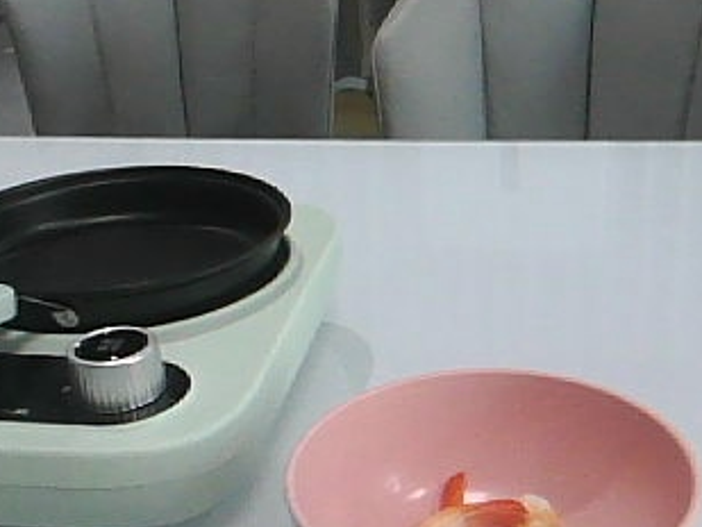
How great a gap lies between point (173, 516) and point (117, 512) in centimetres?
2.0

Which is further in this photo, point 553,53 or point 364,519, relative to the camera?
point 553,53

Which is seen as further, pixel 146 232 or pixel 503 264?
pixel 503 264

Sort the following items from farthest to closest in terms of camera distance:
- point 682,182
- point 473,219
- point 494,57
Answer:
point 494,57
point 682,182
point 473,219

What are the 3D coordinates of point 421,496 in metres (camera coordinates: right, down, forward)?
(0.026, 0.085, 0.402)

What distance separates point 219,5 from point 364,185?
1.04m

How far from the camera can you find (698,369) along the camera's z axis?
52.8cm

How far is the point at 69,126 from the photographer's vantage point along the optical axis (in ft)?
5.68

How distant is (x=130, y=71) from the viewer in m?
1.78

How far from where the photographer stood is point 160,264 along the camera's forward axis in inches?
21.08

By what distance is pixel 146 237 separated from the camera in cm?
57.1

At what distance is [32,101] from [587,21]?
84.7cm

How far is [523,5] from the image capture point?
130.1 centimetres

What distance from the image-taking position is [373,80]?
1275mm

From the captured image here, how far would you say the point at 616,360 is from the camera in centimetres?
54.0

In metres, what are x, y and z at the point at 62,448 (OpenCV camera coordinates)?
(-0.097, 0.062, 0.379)

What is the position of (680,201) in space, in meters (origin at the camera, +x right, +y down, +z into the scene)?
(0.221, -0.042, 0.746)

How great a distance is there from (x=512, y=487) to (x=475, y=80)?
0.95 m

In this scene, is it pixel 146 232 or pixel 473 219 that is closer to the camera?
pixel 146 232

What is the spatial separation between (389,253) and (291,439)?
222 mm

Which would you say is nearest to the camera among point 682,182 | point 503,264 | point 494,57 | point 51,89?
point 503,264

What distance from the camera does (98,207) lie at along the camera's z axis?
0.59 metres

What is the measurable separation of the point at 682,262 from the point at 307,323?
267mm
